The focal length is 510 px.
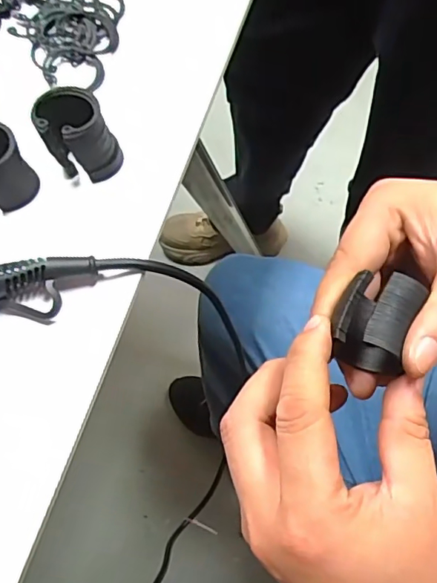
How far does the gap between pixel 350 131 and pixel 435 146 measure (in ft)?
2.532

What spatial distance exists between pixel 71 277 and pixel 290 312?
0.782ft

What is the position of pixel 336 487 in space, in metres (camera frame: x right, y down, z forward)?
(0.043, 0.072, 0.176)

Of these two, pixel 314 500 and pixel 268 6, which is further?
pixel 268 6

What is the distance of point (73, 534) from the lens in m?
0.861

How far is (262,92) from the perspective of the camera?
0.810 meters

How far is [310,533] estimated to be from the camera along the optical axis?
0.168 m

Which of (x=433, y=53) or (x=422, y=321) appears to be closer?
(x=422, y=321)

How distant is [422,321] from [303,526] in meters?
0.093

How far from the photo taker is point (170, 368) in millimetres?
1016

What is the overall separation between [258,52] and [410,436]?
657mm

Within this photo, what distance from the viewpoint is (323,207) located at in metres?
1.202

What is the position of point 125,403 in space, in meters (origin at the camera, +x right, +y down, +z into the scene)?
(-0.172, 0.216, 0.981)

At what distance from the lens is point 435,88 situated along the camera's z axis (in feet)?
2.014

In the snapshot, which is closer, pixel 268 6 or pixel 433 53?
pixel 433 53

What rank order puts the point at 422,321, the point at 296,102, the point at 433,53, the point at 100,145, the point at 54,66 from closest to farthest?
the point at 422,321 < the point at 100,145 < the point at 54,66 < the point at 433,53 < the point at 296,102

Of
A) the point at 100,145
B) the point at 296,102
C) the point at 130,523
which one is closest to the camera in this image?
the point at 100,145

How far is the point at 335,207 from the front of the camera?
120.3 centimetres

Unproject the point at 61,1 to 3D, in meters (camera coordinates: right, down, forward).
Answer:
(-0.103, -0.191, 0.421)

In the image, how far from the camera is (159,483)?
3.101 feet

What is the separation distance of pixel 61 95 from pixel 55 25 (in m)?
0.102

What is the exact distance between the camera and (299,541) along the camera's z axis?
168 mm

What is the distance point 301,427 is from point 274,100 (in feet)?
2.338
